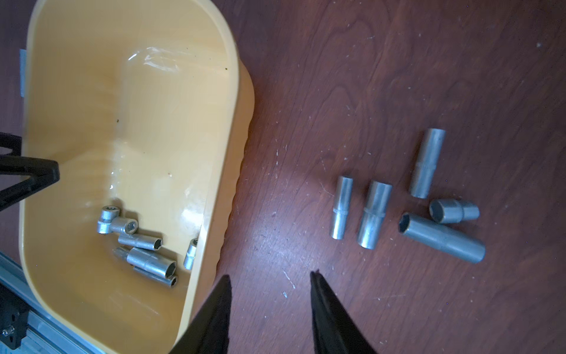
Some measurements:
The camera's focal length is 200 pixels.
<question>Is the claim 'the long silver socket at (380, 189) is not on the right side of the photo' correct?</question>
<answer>No.</answer>
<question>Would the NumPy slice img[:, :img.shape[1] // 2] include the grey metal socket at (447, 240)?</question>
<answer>No.</answer>
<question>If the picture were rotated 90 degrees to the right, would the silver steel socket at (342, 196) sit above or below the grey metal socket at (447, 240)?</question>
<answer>Above.</answer>
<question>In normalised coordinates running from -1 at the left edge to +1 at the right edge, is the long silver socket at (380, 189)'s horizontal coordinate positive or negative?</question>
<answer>Positive.</answer>
